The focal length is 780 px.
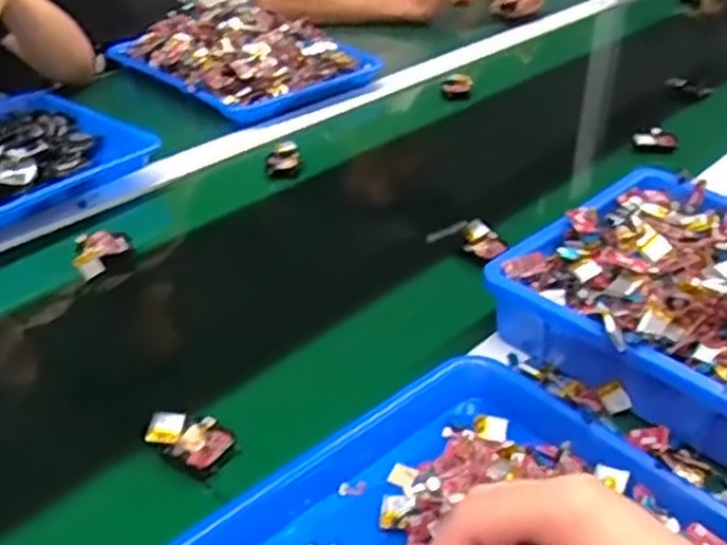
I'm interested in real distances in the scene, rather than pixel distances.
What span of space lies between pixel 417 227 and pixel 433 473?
1162 mm

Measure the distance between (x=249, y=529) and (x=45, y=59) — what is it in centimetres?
68.4

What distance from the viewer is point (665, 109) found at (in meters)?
1.467

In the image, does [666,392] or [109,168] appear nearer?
[666,392]

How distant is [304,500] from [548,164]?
1131 millimetres

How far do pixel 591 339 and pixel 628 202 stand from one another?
183mm

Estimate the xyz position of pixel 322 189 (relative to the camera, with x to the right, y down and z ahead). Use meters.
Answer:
(-0.084, -0.174, 1.644)

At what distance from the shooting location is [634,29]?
4.552ft

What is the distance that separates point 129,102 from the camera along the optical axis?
103.6 cm

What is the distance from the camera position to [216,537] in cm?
44.3

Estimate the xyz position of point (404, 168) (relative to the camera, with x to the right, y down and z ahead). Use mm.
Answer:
(82, -209, 1572)

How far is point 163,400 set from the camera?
62.52 inches

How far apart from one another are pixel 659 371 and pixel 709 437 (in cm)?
5.3

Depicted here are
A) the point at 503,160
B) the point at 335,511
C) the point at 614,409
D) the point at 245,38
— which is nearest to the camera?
the point at 335,511

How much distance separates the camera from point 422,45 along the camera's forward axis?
1.213m

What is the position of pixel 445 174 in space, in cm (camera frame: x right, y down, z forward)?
(16.1, -19.2, 153.4)

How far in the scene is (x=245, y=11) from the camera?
104.5 centimetres

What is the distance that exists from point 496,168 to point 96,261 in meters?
0.977

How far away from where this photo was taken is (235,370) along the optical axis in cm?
168.2

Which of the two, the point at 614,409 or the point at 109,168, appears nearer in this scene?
the point at 614,409

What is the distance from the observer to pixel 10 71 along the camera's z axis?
0.989 meters

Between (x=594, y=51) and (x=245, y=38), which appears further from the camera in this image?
(x=594, y=51)

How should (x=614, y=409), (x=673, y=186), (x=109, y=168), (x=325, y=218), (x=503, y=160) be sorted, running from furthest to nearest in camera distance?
(x=325, y=218)
(x=503, y=160)
(x=109, y=168)
(x=673, y=186)
(x=614, y=409)
